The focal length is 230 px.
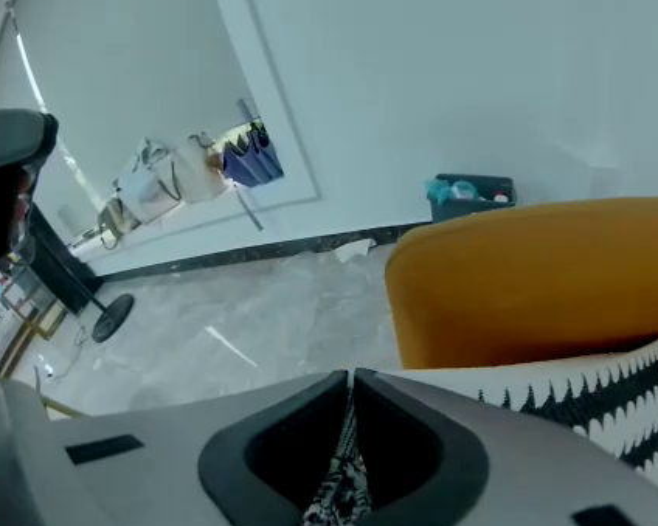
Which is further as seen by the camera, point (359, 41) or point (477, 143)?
point (477, 143)

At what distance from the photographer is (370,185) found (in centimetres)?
85.7

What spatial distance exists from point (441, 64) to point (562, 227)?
70.7cm

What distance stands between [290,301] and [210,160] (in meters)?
0.744

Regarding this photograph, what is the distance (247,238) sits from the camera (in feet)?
3.826

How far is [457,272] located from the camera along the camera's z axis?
6.72 inches

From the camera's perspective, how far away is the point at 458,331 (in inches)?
7.65

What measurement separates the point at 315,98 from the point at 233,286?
0.927m

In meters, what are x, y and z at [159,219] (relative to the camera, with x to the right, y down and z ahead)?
(-0.967, -0.234, 1.173)

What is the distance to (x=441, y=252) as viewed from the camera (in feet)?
0.560

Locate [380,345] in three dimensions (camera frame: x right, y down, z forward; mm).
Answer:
(157, 256, 690)

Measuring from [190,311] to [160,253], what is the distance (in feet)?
1.809

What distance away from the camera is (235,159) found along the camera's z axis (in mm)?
825

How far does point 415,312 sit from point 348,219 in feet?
2.681

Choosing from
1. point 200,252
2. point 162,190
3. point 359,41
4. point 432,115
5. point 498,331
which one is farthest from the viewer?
point 200,252

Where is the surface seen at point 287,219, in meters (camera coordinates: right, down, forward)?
(-0.186, -0.194, 1.035)

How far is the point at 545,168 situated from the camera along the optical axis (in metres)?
0.606

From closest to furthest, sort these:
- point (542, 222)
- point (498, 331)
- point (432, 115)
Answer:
point (542, 222) < point (498, 331) < point (432, 115)

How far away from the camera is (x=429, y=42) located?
0.487 meters

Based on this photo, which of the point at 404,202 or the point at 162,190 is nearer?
the point at 404,202

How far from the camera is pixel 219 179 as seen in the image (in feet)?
3.373

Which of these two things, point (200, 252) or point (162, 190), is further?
point (200, 252)

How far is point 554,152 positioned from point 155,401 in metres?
1.800
